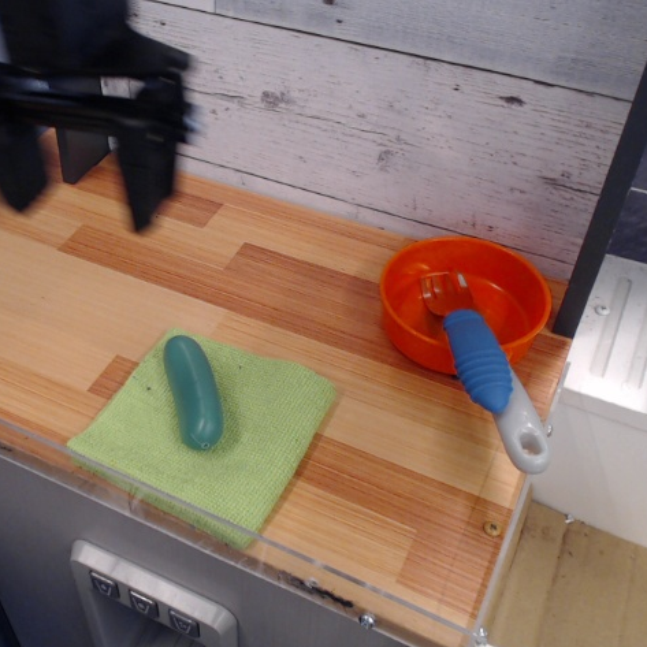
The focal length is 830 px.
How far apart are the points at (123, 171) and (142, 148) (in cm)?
1.5
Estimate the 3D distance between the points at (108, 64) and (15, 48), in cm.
3.3
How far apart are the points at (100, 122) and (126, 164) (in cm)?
1.9
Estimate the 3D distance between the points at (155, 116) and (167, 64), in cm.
1.8
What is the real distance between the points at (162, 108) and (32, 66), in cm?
4.7
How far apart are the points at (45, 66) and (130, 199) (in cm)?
5.6
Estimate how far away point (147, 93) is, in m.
0.288
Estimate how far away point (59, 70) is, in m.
0.283
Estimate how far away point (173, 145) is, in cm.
31.7
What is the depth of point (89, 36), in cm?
28.6
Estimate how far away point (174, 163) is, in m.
0.322
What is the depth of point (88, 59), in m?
0.287
